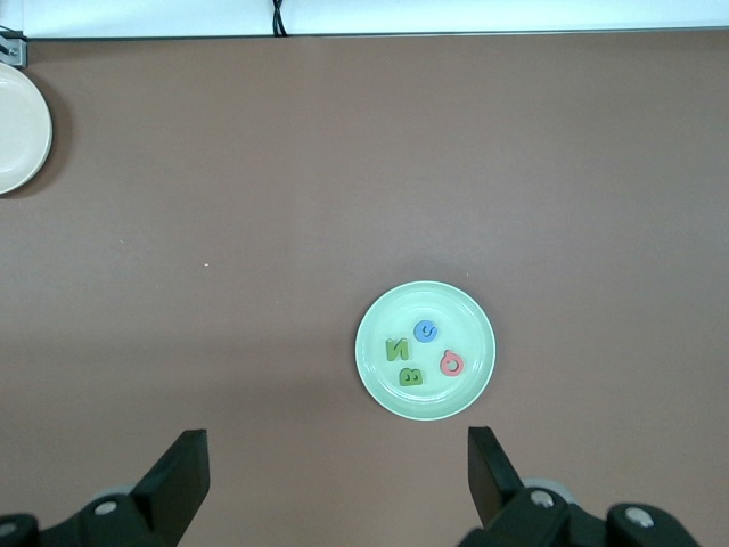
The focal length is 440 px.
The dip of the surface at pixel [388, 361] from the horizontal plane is 2°.
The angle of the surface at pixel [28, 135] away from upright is 88°.
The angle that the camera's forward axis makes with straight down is 2°.
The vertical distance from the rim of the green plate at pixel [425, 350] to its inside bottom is 0.02 metres.
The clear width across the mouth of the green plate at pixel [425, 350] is 0.19 metres.
